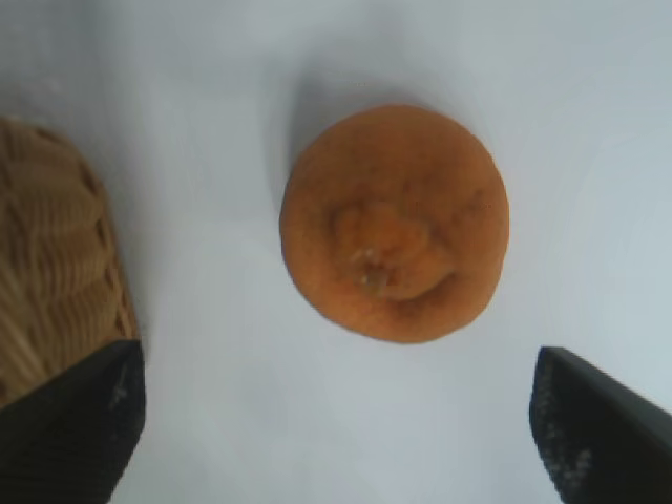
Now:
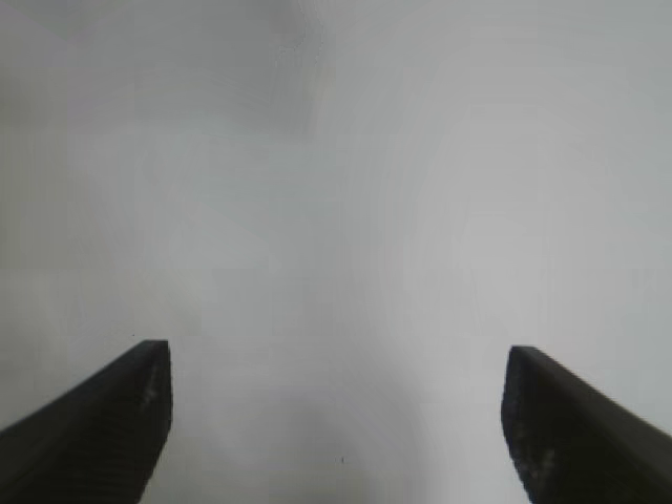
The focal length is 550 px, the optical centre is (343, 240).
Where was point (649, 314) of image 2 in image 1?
out of view
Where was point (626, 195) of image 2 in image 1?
out of view
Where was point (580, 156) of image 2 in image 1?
out of view
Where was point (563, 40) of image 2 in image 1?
out of view
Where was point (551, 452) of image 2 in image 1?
on the gripper
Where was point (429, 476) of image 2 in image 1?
out of view
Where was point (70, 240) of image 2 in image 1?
[242, 419]
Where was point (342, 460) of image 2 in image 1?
out of view
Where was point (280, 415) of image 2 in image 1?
out of view
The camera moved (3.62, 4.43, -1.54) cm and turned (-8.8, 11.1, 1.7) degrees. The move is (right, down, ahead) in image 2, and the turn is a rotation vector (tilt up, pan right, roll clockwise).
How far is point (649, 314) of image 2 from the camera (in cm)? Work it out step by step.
Match in image 1: out of view, so can't triangulate
Depth by eye ~ 28.5 cm
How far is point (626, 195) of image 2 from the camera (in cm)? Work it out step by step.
Match in image 1: out of view, so can't triangulate
Depth by eye ~ 25.9 cm
